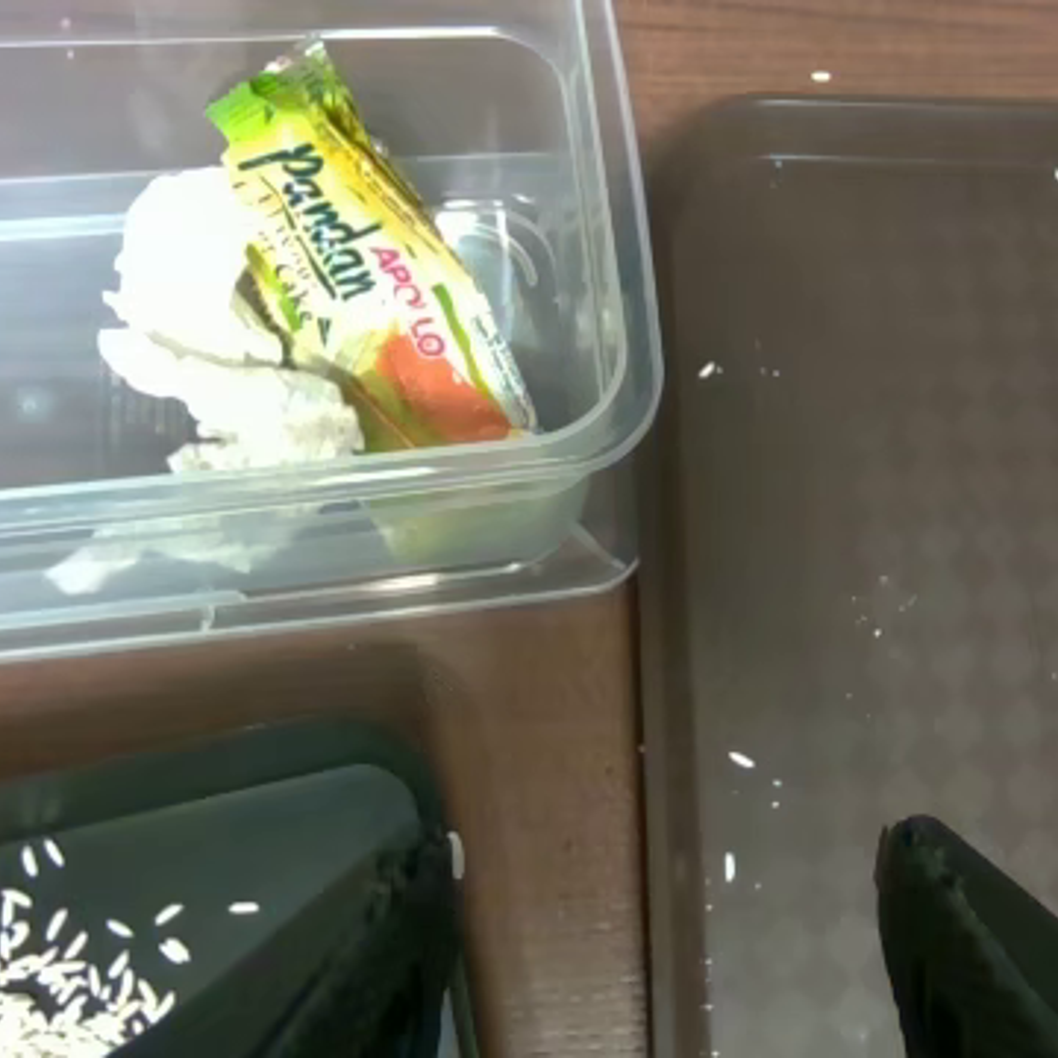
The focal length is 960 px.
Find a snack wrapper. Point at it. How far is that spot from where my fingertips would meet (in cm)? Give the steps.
Where the fingertips would meet: at (649, 870), depth ≈ 9.5 cm
Snack wrapper: at (380, 312), depth ≈ 26.0 cm
Ahead = object depth - fingertip depth = 26.0 - 9.5 = 16.5 cm
Right of the fingertips ≈ -7.5 cm
Down from the fingertips ≈ -9.3 cm
Straight-line distance = sqrt(ahead^2 + right^2 + down^2) = sqrt(16.5^2 + (-7.5)^2 + (-9.3)^2) = 20.4 cm
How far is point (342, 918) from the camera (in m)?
0.070
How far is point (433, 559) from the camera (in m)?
0.256
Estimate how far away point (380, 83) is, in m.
0.241
